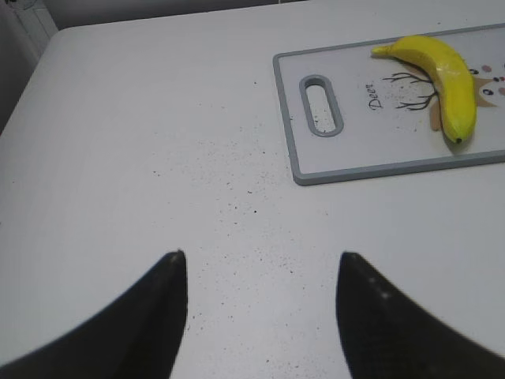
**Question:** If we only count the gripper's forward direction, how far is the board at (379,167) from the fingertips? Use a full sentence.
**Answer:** The remaining forward travel before the fingers are even with the board at (379,167) is 281 mm.

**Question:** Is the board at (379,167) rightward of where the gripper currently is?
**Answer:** Yes

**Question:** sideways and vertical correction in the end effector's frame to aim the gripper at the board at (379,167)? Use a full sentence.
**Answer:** Aligning the claw with the board at (379,167) in the gripper frame takes 125 mm to the right and 59 mm down.

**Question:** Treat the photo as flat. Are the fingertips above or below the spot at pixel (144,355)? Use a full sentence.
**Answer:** The fingertips appear above the spot at pixel (144,355) in the photo.

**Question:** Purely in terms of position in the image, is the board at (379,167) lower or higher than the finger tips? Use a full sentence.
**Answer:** In the image, the board at (379,167) appears higher than the finger tips.

